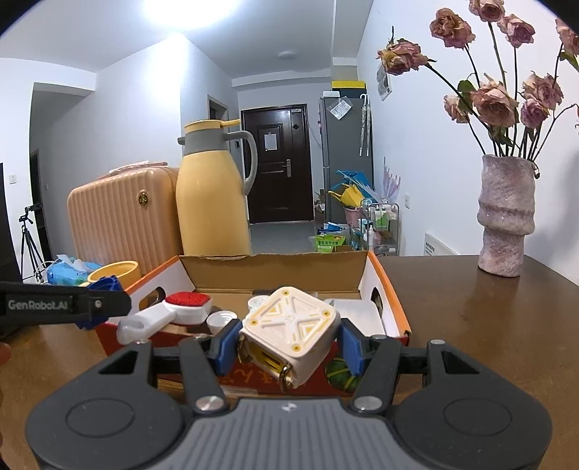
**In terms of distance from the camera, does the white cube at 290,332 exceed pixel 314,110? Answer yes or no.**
no

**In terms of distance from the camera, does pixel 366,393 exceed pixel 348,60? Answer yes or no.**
no

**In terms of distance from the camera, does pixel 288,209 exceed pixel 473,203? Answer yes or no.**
yes

